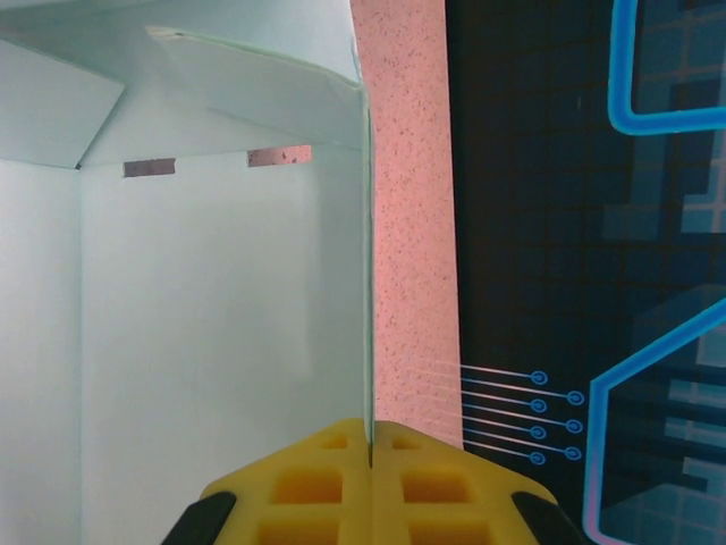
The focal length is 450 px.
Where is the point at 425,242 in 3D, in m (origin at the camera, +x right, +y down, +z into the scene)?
(0.057, -0.032, 0.416)

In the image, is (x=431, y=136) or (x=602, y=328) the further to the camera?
(x=602, y=328)

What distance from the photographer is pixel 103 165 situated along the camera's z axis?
136 millimetres

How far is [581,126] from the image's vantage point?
16.46 inches

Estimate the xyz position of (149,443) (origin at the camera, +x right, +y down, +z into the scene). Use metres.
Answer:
(-0.070, 0.054, 0.143)

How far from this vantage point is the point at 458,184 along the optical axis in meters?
0.493

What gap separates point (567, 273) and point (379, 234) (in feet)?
0.782

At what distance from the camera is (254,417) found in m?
0.138

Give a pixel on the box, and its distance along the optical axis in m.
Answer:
(204, 341), 0.142 m

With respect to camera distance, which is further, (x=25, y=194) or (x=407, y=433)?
(x=25, y=194)

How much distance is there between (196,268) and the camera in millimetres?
137

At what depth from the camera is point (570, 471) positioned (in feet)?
1.724

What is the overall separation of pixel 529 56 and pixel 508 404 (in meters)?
0.387

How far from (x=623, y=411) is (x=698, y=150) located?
272 millimetres

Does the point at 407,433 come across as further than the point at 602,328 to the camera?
No

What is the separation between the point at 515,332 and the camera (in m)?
0.511

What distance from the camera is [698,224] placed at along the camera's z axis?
0.395m
